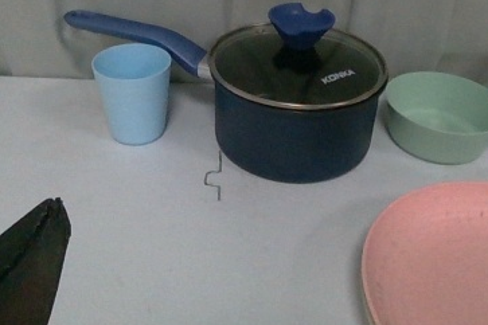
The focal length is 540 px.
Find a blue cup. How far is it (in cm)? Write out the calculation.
Location: (129, 109)
Opposite edges: (131, 43), (131, 144)
Span in the image = 144 - 43 = 101 px
True span ≈ 10.4 cm
Distance = focal length · true span / span in the image = 540 · 10.4 / 101 = 55.6 cm
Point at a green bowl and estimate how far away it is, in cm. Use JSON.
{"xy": [444, 117], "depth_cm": 59.9}
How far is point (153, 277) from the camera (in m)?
0.41
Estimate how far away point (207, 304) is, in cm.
38.6
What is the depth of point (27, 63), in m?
0.65
